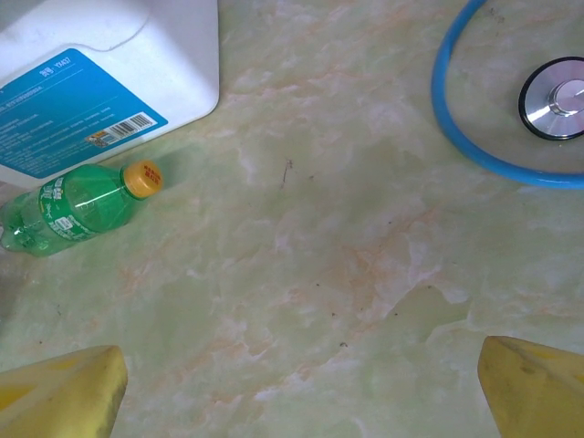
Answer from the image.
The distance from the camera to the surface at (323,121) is 0.284 metres.
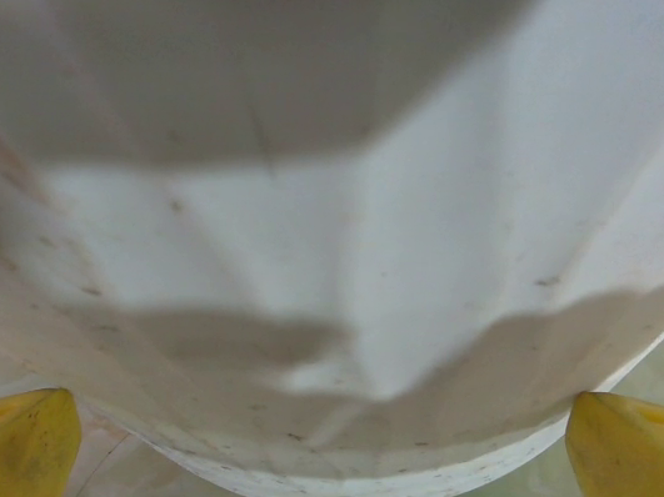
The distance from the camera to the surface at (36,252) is 0.055 metres.
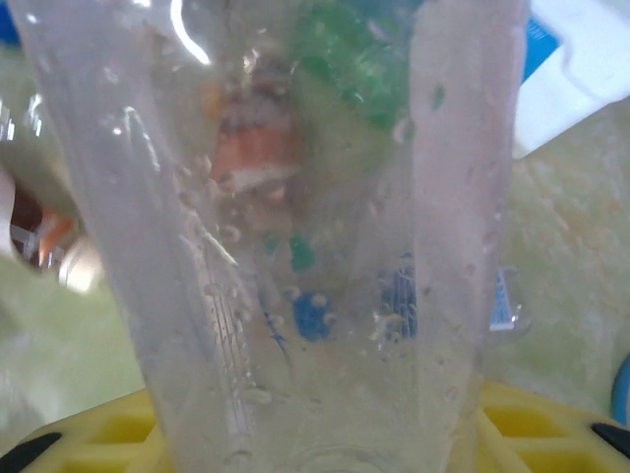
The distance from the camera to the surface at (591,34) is 0.235 metres.
